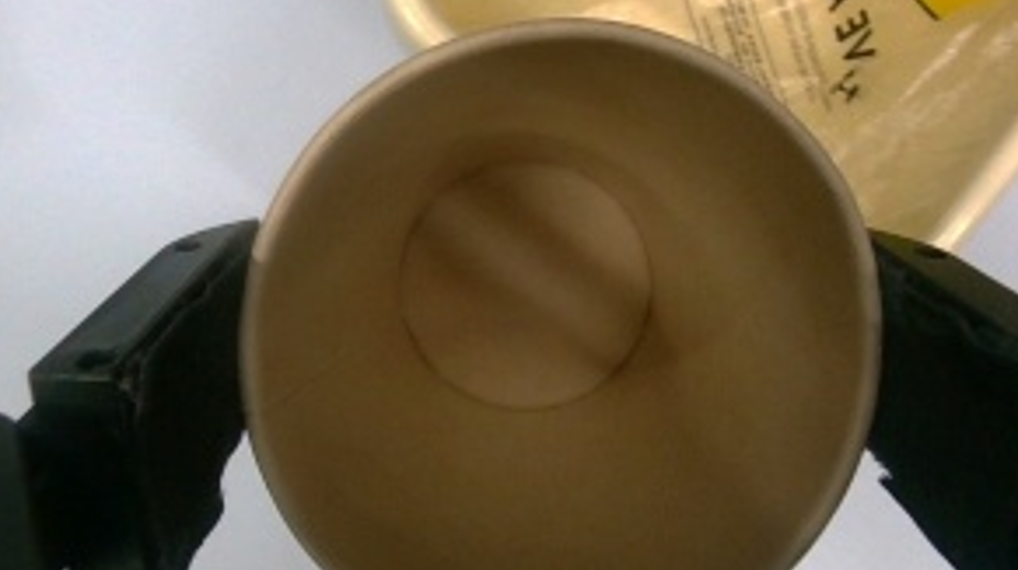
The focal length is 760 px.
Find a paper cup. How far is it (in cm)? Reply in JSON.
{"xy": [550, 340], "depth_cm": 16.1}
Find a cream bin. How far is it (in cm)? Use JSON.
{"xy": [781, 26], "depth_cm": 30.9}
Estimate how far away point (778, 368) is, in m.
0.095
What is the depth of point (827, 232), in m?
0.084
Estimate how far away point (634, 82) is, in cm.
8.8
